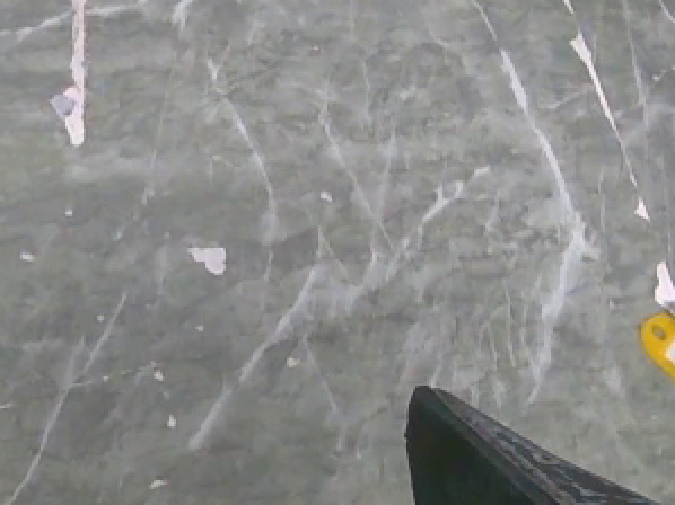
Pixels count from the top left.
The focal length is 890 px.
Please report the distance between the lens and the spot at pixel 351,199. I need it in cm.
Depth: 33.8 centimeters.
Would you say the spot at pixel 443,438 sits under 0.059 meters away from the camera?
no
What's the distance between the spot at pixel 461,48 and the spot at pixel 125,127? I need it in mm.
About 154 millimeters apart.
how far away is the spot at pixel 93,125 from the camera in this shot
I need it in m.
It's roughly 0.321 meters from the lens.
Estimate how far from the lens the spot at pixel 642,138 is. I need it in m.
Approximately 0.399 meters.
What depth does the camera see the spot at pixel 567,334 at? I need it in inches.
That's 13.3 inches.
